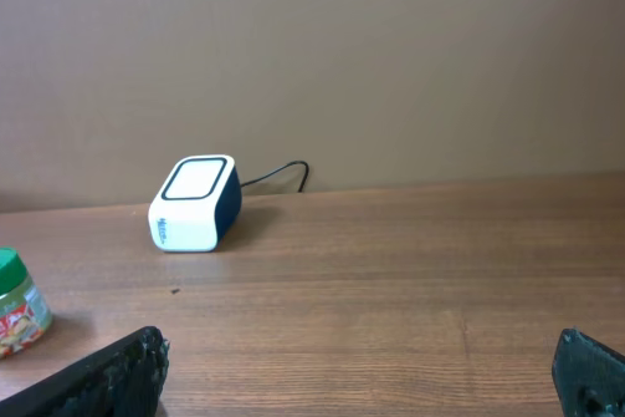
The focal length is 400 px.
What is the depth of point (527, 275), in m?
0.410
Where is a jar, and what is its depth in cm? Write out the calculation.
Location: (9, 316)
Endpoints: (9, 248), (9, 354)
Span in pixels = 354 - 248 = 106 px
Real span ~ 9.6 cm
Depth = focal length * real span / span in pixels = 400 * 9.6 / 106 = 36.2 cm
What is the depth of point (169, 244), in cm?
50.5
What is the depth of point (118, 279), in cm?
46.8
